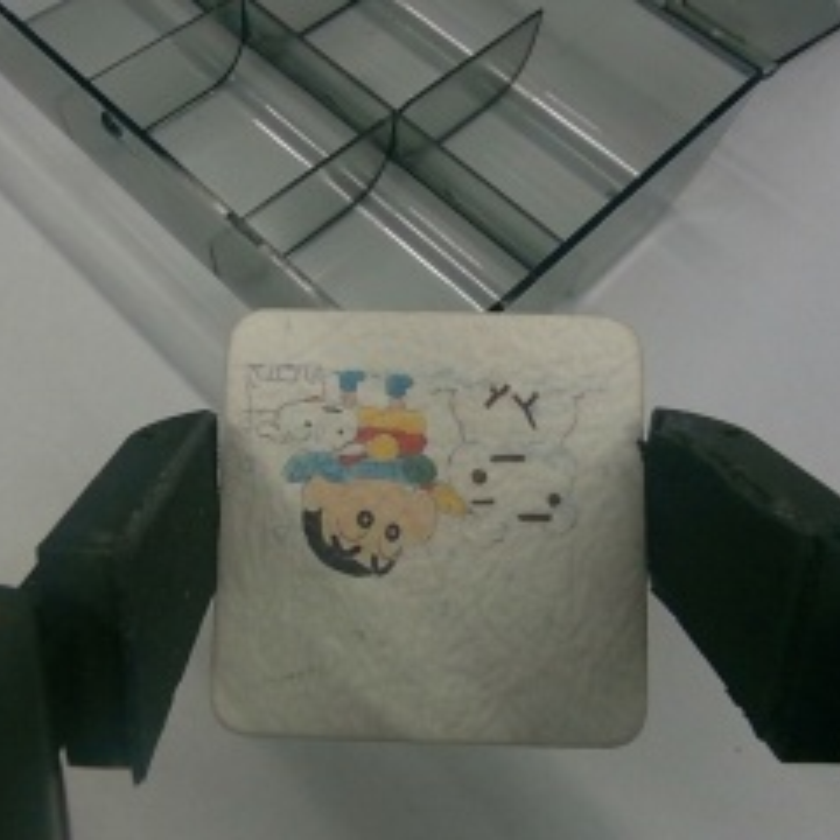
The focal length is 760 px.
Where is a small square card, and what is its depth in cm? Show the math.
Location: (432, 547)
Edge pixels: (429, 738), (436, 315)
Size in pixels = √((436 - 429)² + (738 - 315)²) = 423 px
True size ≈ 5.2 cm
Depth = focal length · true size / size in pixels = 760 · 5.2 / 423 = 9.3 cm
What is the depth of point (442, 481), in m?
0.095
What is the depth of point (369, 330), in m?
0.099
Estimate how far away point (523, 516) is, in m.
0.093
